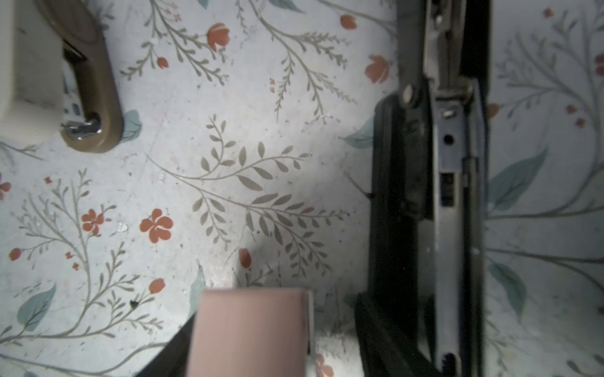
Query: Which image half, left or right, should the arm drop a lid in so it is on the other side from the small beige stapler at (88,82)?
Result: right
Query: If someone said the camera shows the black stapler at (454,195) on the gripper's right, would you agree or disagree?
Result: agree
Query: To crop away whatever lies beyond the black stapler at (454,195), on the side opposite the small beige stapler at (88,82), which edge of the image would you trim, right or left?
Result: right
